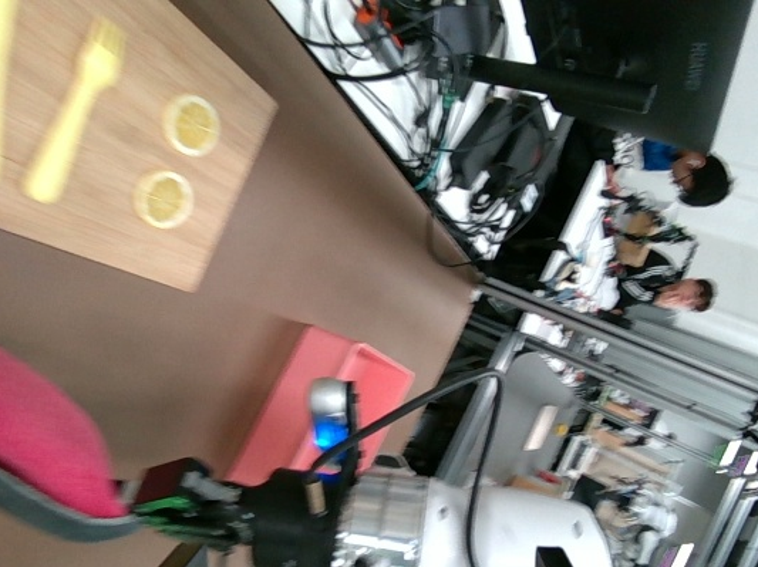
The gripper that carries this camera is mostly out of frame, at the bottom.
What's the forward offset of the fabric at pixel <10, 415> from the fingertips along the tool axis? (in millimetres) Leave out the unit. 255
